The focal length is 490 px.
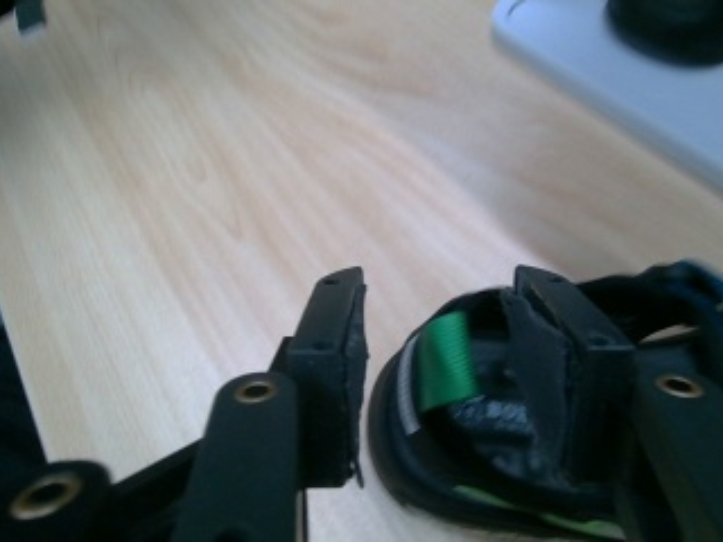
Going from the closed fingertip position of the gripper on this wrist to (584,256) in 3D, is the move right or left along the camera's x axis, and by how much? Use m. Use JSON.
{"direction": "right", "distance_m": 0.081}

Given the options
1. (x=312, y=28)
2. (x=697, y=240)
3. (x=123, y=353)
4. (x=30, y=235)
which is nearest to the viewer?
(x=697, y=240)

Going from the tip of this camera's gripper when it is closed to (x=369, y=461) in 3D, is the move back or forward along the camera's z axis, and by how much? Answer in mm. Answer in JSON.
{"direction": "forward", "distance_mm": 81}

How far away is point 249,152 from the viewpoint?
0.28 meters

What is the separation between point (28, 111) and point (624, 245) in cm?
38.2

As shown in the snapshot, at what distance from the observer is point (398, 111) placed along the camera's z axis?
273 millimetres

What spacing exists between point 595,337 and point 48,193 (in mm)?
329

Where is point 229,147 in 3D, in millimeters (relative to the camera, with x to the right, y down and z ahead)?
(-76, -71, 290)

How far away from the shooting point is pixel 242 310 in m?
0.24

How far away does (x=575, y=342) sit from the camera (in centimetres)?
7.3

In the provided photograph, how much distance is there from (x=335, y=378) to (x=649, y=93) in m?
0.24

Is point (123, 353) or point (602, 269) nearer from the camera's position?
point (602, 269)

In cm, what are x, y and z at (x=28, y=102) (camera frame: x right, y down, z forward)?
(-22.8, -11.6, 35.4)

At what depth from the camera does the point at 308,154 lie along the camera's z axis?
0.27m

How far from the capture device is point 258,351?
227 mm

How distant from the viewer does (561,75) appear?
0.822ft

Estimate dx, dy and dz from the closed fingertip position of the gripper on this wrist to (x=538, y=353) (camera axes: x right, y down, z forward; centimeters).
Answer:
(1.4, 0.8, -2.5)

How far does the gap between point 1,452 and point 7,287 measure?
95 millimetres

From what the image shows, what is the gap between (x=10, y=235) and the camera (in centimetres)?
29.9

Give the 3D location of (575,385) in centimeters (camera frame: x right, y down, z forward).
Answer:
(3.2, 1.7, 7.2)

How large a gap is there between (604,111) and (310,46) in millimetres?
183

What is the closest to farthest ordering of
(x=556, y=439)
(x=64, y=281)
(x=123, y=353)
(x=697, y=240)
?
(x=556, y=439) < (x=697, y=240) < (x=123, y=353) < (x=64, y=281)

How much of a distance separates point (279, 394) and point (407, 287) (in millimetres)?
159

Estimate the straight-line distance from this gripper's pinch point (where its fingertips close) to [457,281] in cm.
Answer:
11.1

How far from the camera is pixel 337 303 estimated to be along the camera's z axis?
0.09 meters

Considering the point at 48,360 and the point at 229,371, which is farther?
the point at 48,360

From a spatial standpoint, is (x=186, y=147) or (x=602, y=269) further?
(x=186, y=147)
